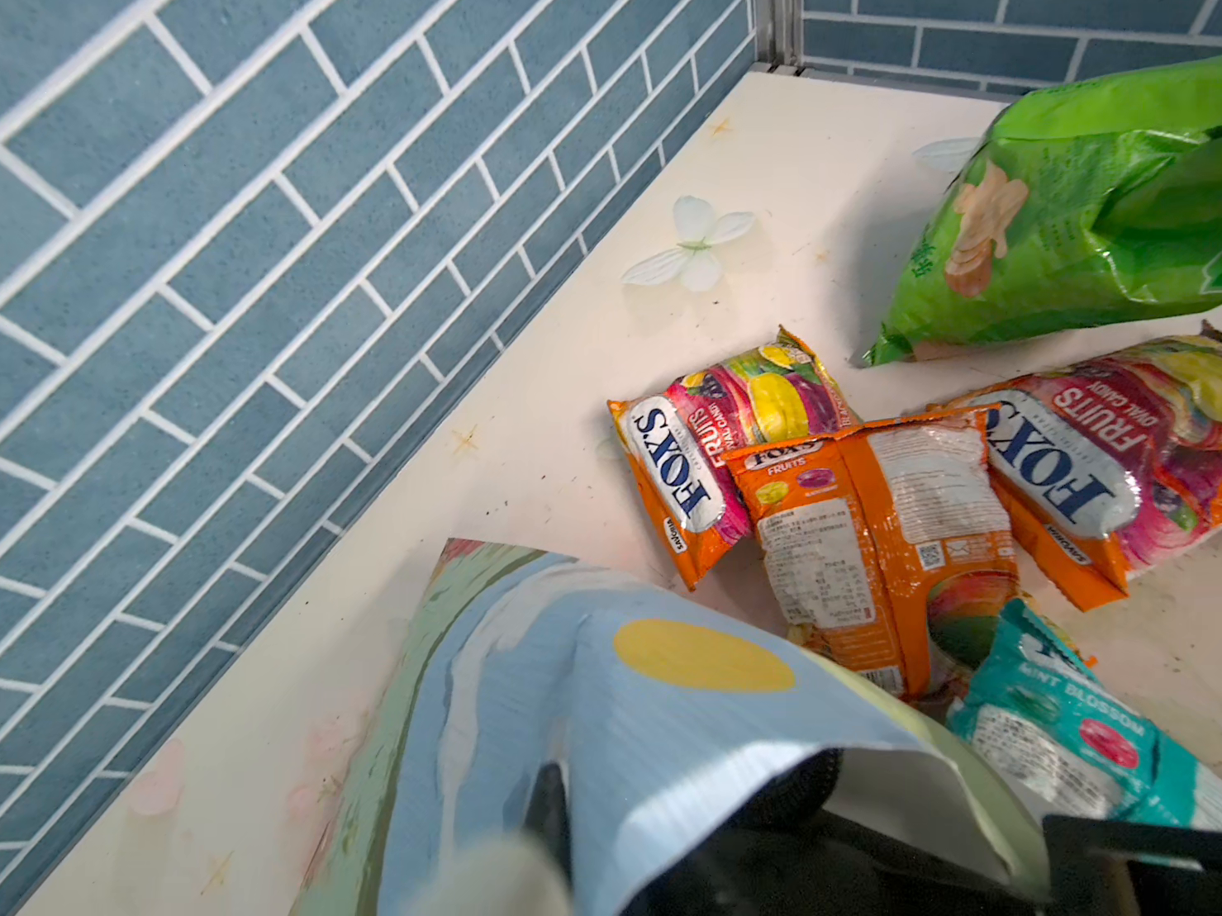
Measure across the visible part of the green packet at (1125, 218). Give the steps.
Physical size ≈ 11.7 cm
Endpoints: (1100, 78), (1143, 318)
Size in the image = sqrt((1143 - 1100)^2 + (318 - 78)^2) = 244 px
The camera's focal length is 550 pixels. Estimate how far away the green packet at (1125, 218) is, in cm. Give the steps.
Distance from the camera = focal length * physical size / size in the image = 550 * 11.7 / 244 = 26.4 cm
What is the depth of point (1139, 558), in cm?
24.8
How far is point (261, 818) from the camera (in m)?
0.384
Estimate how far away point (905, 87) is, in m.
0.540
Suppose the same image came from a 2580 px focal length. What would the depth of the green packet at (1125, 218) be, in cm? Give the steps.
Distance from the camera = focal length * physical size / size in the image = 2580 * 11.7 / 244 = 123.7 cm
